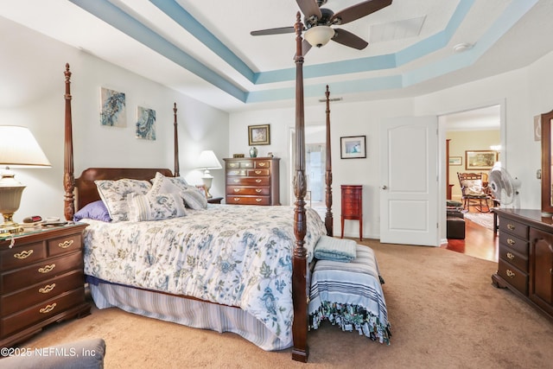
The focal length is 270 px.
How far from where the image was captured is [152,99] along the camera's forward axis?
12.0 ft

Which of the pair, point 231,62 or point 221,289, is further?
point 231,62

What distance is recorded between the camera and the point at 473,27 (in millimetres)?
2646

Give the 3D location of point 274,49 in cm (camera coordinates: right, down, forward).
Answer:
(-3, -174, 352)

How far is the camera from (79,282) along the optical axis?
7.47 feet

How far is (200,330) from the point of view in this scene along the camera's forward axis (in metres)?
2.12

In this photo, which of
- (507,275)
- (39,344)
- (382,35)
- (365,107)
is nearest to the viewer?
(39,344)

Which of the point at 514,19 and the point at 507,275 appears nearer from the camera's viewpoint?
the point at 514,19

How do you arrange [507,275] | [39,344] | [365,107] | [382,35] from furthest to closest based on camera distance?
[365,107]
[382,35]
[507,275]
[39,344]

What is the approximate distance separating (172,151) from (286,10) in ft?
7.92

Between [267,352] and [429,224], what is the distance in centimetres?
353

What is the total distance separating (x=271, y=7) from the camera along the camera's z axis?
2.62 meters

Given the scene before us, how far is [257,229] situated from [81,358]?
4.29 ft

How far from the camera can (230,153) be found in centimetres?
561

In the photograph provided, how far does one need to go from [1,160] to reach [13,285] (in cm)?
84

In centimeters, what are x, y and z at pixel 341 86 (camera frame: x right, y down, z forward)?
(104, -155, 434)

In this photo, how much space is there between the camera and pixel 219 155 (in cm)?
523

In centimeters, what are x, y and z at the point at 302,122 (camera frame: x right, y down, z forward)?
(17, -41, 181)

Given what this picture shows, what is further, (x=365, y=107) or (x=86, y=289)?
(x=365, y=107)

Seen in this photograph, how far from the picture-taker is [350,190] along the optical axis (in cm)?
470

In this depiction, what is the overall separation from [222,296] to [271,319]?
40 cm

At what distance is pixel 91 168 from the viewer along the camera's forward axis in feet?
9.38

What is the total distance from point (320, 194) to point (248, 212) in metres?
5.60
